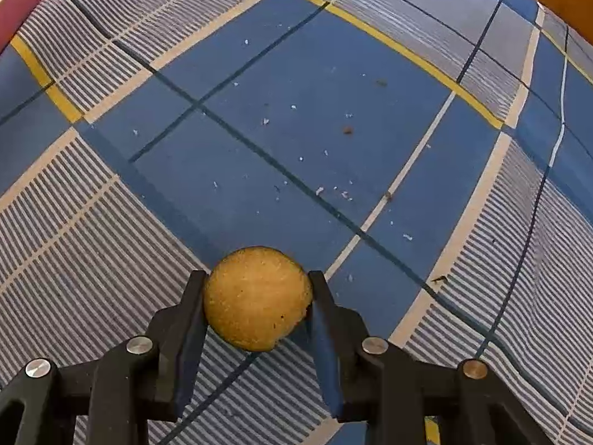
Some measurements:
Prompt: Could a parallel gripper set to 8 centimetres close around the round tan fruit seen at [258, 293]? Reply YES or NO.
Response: YES

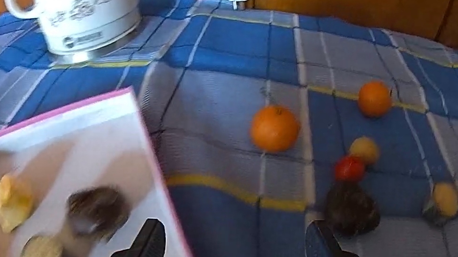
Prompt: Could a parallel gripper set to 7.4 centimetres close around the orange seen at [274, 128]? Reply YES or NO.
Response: YES

